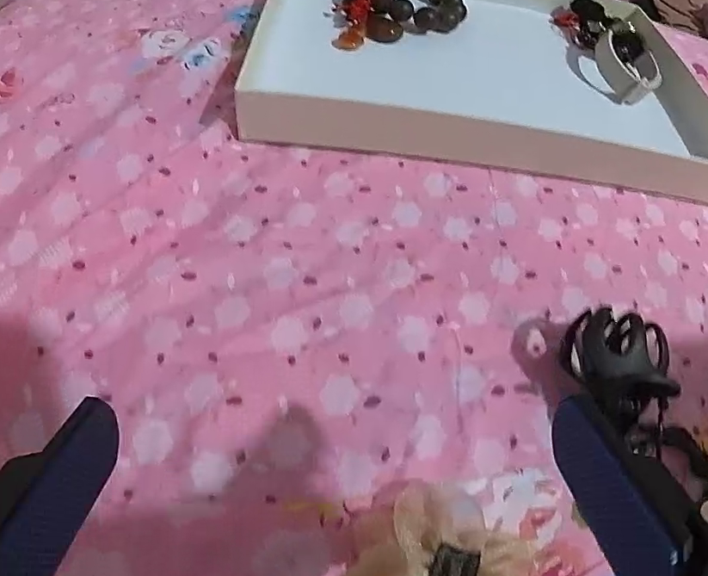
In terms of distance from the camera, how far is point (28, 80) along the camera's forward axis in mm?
290

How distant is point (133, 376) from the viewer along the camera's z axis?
0.650ft

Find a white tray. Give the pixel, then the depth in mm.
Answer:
(470,136), 269 mm

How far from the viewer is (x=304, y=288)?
0.231 m

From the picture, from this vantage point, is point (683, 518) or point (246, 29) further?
point (246, 29)

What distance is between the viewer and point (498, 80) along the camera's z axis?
34.5cm

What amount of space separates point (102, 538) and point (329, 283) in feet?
0.466

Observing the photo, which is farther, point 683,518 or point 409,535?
point 409,535

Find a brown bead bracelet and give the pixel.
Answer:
[410, 3]

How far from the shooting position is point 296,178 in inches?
10.64

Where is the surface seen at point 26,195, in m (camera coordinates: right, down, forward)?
(-0.165, -0.045, 0.229)

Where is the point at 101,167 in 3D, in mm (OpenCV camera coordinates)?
(-128, -60, 244)

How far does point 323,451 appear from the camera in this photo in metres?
0.191

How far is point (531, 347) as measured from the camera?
226mm

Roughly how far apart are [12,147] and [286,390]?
21.0 cm

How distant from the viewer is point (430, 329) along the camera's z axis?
22.7 cm

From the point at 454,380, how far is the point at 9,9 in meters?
0.487

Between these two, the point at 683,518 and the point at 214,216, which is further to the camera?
the point at 214,216

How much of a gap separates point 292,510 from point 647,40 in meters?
0.467
